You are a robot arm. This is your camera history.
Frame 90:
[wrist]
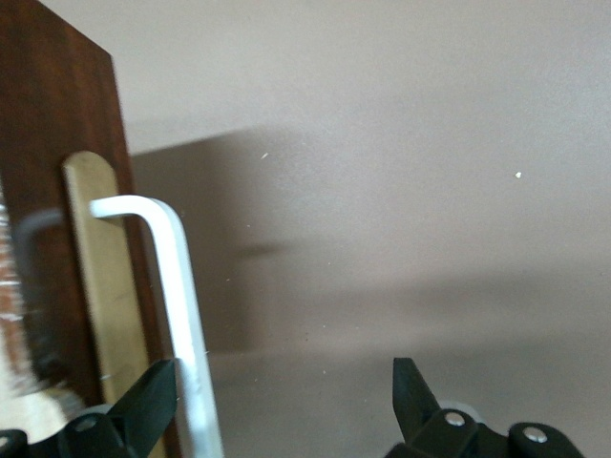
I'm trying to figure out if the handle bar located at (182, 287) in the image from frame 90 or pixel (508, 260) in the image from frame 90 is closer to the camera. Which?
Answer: The handle bar located at (182, 287) in the image from frame 90, I think.
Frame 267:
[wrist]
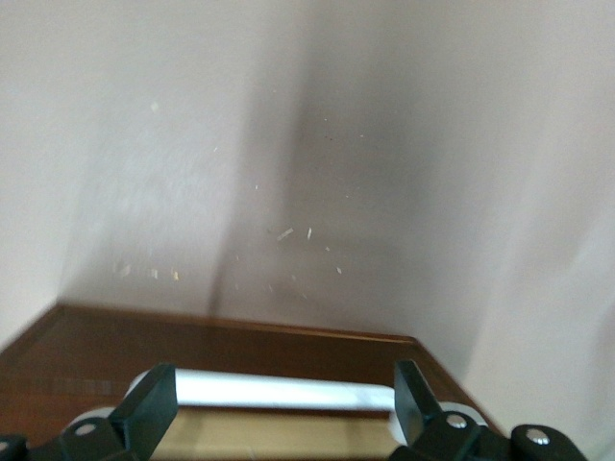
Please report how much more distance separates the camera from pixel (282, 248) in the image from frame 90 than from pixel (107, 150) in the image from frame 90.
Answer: Pixel (282, 248) in the image from frame 90 is farther by 11.2 cm.
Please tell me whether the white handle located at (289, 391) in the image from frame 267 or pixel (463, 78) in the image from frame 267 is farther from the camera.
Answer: That's pixel (463, 78) in the image from frame 267.
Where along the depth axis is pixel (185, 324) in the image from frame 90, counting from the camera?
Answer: Roughly 14.8 cm from the viewpoint.
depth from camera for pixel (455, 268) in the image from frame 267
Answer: Looks like 38.6 cm.
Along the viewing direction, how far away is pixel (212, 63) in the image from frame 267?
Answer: About 29.7 cm.
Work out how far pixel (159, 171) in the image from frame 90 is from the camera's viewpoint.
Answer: 30.1 cm, roughly.
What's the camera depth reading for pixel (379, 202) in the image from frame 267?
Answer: Roughly 35.4 cm from the viewpoint.
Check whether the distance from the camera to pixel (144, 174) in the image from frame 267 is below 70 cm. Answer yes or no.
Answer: Yes
